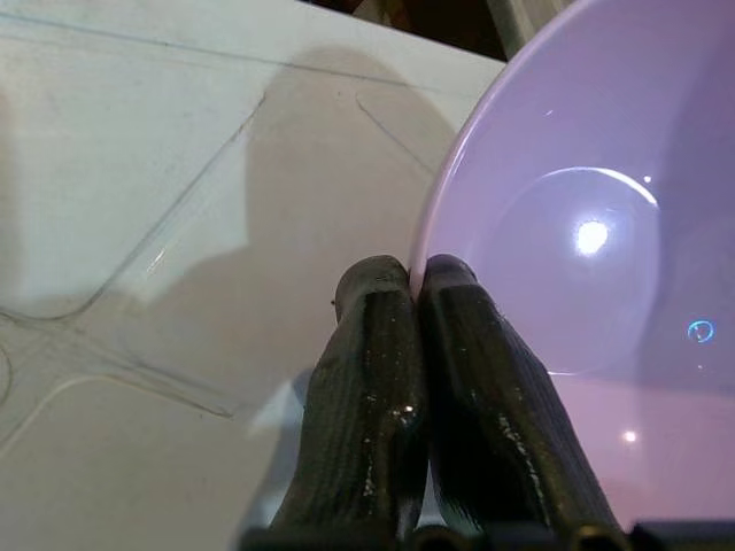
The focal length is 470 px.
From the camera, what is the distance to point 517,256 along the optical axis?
0.414 ft

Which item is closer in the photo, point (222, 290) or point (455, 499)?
point (455, 499)

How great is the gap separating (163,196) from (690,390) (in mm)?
154

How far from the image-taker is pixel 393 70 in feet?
0.62

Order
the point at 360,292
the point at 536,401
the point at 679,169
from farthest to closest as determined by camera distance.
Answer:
1. the point at 679,169
2. the point at 360,292
3. the point at 536,401

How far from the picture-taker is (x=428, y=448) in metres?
0.07

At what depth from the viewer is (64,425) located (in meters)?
0.09

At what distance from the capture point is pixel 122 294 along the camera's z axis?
0.10 m

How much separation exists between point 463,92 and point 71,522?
8.54 inches

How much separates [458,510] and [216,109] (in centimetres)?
11.4

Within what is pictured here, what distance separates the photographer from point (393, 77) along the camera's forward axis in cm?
18.8

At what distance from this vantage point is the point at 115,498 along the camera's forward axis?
0.09 meters

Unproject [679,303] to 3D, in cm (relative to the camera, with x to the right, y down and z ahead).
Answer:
(9.3, 1.0, 13.6)

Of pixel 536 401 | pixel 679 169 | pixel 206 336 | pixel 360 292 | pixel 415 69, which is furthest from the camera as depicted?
pixel 415 69

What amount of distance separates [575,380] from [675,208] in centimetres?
5.7

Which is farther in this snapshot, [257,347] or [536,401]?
[257,347]

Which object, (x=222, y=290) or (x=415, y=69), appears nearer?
(x=222, y=290)

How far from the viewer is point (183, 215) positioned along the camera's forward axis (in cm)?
11.3

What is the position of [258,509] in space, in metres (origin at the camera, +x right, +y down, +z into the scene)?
(-0.024, 0.055, 0.106)

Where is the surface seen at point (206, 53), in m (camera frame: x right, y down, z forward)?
(-0.045, -0.061, 0.130)

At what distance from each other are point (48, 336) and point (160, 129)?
2.18 inches

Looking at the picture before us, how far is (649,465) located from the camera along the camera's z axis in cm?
13.0
